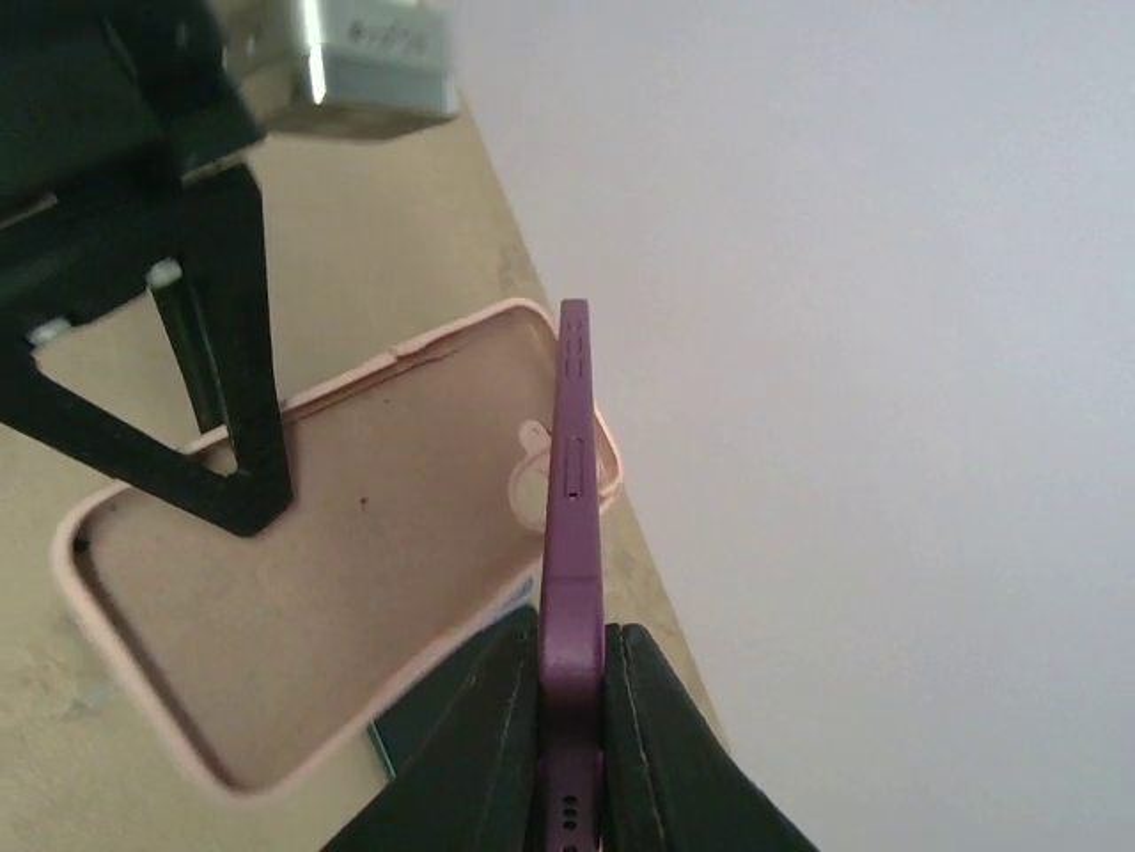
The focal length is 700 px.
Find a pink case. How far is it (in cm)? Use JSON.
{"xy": [261, 646], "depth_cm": 16.0}
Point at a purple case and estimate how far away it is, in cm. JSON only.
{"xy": [573, 648], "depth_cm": 8.1}
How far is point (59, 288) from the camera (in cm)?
11.5
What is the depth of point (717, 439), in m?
0.575
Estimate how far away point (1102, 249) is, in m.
0.406
